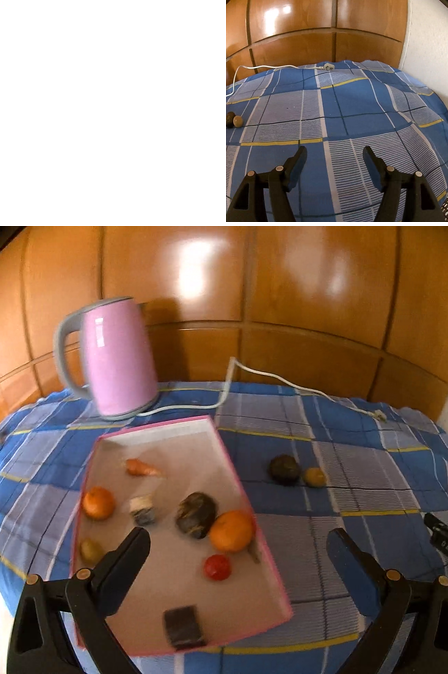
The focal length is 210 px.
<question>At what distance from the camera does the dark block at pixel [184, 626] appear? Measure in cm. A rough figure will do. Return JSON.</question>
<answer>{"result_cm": 11}</answer>
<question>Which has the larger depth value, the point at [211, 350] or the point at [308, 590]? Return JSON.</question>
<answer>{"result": "point at [211, 350]"}</answer>
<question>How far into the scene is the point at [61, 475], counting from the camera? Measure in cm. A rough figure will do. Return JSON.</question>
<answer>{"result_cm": 27}</answer>
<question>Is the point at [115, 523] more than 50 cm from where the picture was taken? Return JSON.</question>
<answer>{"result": false}</answer>
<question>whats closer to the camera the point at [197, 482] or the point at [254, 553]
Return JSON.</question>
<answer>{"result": "point at [254, 553]"}</answer>
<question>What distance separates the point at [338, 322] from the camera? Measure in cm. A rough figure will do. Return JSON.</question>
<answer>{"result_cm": 39}</answer>
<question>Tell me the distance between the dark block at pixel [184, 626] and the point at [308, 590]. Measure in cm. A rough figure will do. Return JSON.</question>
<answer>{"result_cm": 12}</answer>
